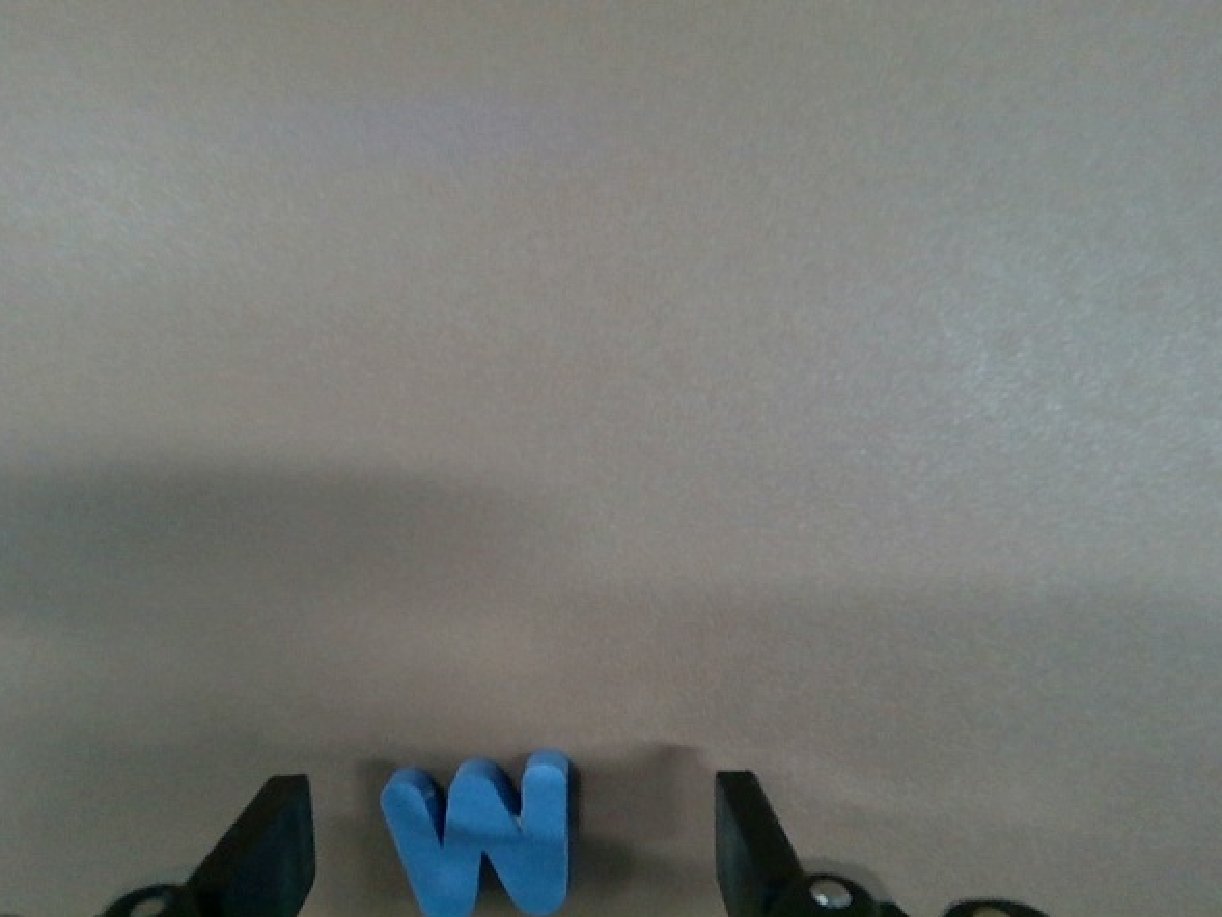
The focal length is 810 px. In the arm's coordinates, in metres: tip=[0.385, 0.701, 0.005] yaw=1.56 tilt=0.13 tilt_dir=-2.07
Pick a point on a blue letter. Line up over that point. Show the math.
Blue letter: pixel (523, 835)
Where the gripper would land: (513, 793)
Error right in the picture ≈ 0.002 m
Error up in the picture ≈ -0.008 m
Picture right, in the arm's axes = (cos(yaw), sin(yaw)) = (cos(1.56), sin(1.56)) = (0.011, 1.000)
Picture up, in the arm's axes = (-sin(yaw), cos(yaw)) = (-1.000, 0.011)
Move = error right × picture right + error up × picture up = 0.002 × (0.011, 1.000) + (-0.008) × (-1.000, 0.011) = (0.008, 0.002) m
Target = tip + move = (0.385, 0.701) + (0.008, 0.002) = (0.393, 0.703) m
Distance to move = √(0.008² + 0.002²) = 0.008 m
Lined up already (within 0.02 m)? 0.008 < 0.02, so yes
